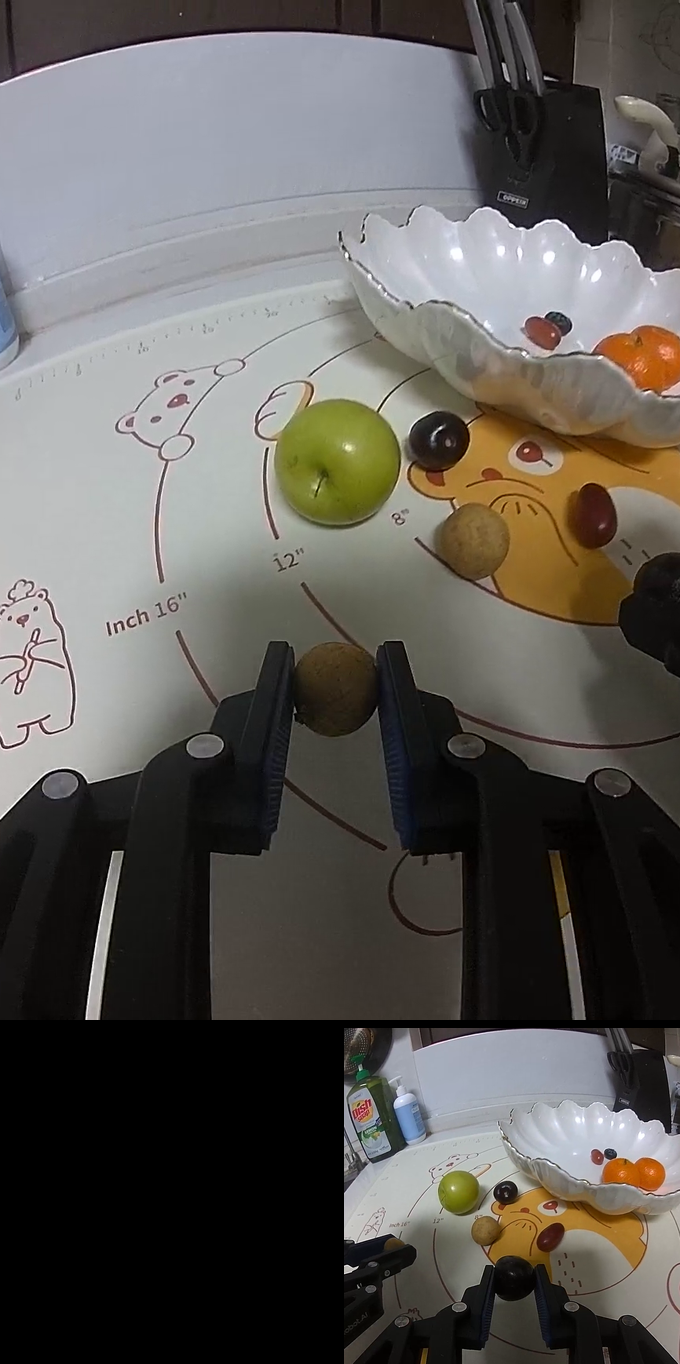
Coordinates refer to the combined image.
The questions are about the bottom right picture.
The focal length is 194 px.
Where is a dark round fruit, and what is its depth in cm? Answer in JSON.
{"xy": [514, 1278], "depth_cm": 10.5}
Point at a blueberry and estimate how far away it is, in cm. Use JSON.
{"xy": [609, 1153], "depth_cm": 25.7}
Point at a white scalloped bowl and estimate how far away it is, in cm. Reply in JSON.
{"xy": [574, 1129], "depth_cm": 31.4}
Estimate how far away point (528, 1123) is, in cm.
28.6
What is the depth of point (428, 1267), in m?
0.173
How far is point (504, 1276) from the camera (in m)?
0.107
